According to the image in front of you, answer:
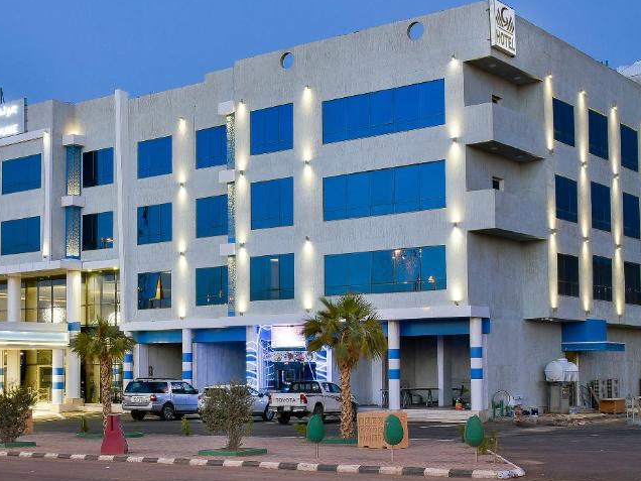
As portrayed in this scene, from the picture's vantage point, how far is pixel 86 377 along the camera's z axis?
5911 cm

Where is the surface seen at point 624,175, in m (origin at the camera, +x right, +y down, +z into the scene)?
(15.96, -3.38, 55.43)

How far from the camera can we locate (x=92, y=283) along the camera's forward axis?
192 feet

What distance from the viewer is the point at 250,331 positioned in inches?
1948

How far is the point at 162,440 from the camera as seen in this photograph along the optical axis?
103ft

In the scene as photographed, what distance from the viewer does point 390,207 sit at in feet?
149

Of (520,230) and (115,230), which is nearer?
(520,230)

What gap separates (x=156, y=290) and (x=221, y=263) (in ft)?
15.6

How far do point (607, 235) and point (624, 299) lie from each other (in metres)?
3.69

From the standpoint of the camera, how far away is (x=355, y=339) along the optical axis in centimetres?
2975

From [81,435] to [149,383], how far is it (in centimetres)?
1158

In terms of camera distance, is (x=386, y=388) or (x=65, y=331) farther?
(x=65, y=331)

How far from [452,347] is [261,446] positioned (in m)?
21.9

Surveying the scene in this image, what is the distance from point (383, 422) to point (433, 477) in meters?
6.23

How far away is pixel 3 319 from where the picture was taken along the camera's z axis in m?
61.5

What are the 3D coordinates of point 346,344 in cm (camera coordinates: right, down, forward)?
(74, 300, 2987)

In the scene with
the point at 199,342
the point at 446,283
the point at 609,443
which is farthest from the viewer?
the point at 199,342

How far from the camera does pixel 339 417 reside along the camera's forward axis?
144 ft

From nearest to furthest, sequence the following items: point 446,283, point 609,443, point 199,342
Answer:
point 609,443 → point 446,283 → point 199,342

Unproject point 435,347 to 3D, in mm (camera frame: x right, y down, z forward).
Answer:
(5479, 5089, 49468)

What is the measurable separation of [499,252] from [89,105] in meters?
25.2

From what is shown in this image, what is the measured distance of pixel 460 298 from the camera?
1704 inches

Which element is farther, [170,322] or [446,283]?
[170,322]
